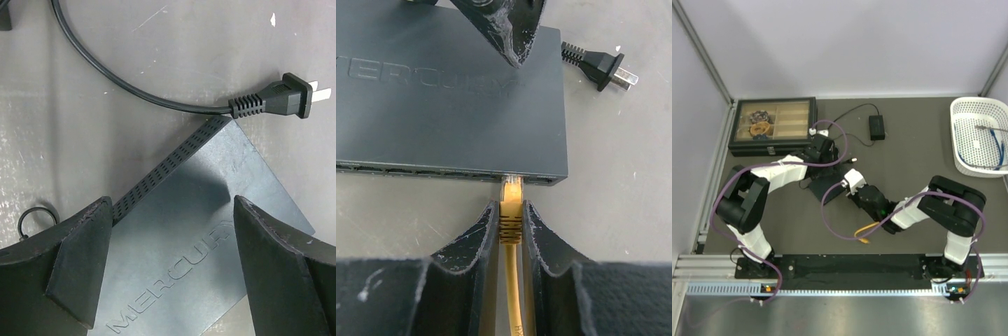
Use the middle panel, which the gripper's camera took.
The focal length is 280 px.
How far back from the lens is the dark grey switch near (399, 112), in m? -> 0.139 m
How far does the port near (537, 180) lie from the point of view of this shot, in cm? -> 16.0 cm
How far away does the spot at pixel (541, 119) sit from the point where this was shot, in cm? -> 15.6 cm
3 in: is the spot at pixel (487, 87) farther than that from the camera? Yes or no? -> yes
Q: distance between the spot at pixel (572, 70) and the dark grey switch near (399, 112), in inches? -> 5.1 in
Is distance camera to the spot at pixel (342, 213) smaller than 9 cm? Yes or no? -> no
